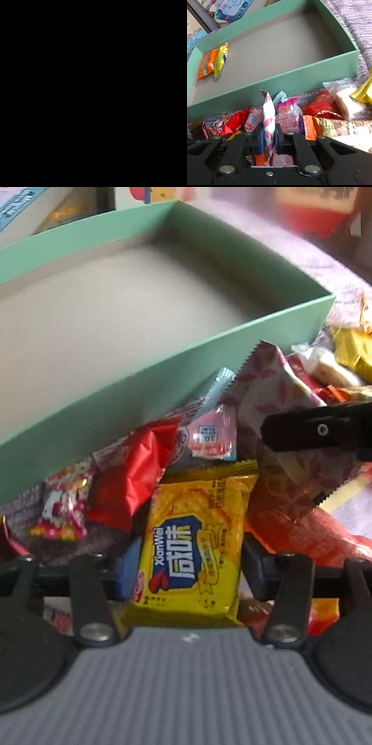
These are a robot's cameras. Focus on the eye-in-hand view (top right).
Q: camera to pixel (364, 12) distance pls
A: Roughly 26.0 cm.
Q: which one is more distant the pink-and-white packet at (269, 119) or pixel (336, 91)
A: Pixel (336, 91).
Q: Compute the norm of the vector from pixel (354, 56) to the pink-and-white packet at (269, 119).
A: Roughly 13.4 cm.
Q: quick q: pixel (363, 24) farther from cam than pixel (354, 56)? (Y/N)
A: Y.
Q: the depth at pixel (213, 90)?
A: Roughly 31.9 cm.
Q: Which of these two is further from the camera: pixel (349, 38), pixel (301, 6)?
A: Pixel (301, 6).
